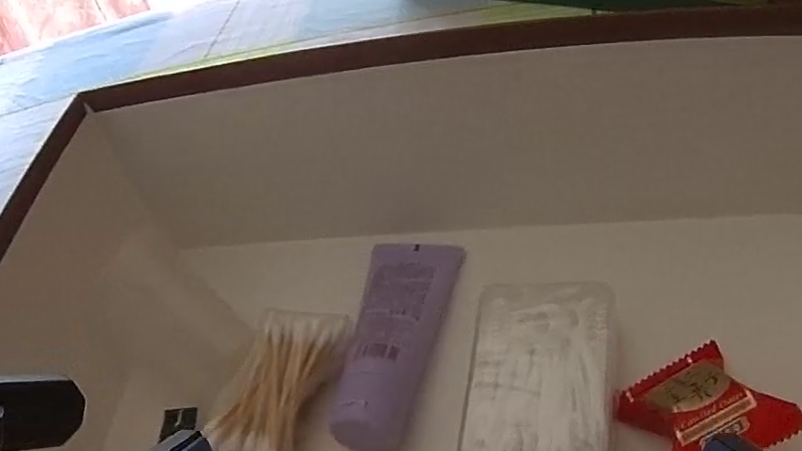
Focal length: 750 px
- the lilac tube located at (400, 310) width (inches): 1.3
- depth order the lilac tube located at (400, 310) vs the red candy packet located at (688, 399) - farther: lilac tube
